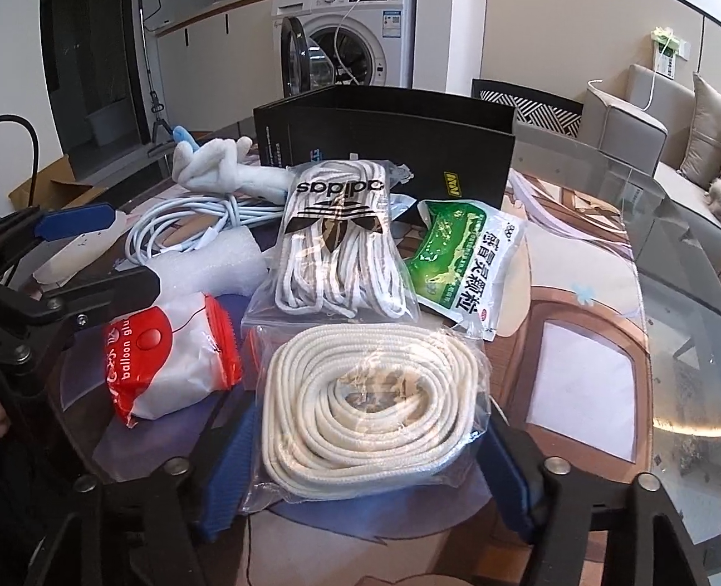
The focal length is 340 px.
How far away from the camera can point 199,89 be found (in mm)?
1635

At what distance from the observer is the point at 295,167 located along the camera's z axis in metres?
0.20

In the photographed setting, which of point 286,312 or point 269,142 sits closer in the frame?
point 286,312

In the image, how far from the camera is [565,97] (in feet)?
3.85

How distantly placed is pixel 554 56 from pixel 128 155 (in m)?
2.54

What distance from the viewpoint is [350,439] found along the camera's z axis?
96mm

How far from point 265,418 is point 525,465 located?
80 millimetres

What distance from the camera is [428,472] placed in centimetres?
8.8

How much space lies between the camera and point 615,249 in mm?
211

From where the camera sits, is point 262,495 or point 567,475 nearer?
point 567,475

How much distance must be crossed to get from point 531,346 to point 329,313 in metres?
0.10

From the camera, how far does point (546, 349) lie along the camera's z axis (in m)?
0.14

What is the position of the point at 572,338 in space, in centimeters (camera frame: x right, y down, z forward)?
(10.7, 2.2, 14.9)

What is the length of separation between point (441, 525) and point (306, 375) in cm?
7.0

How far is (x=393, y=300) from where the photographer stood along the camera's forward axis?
0.14 meters

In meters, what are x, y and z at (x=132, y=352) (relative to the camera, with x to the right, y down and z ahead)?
(-0.095, 0.023, 0.118)

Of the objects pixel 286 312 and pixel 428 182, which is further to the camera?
pixel 428 182

